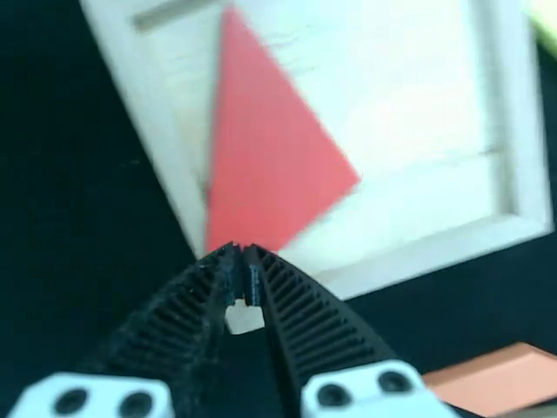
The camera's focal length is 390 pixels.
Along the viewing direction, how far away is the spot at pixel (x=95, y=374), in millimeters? 79 mm
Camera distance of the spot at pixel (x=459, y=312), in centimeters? 15.8 cm
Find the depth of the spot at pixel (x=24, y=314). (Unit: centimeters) 14.3 cm
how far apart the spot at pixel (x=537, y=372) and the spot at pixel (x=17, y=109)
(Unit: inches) 8.6 in
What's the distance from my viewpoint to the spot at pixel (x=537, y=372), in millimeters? 163 mm
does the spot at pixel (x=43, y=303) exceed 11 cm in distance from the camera yes
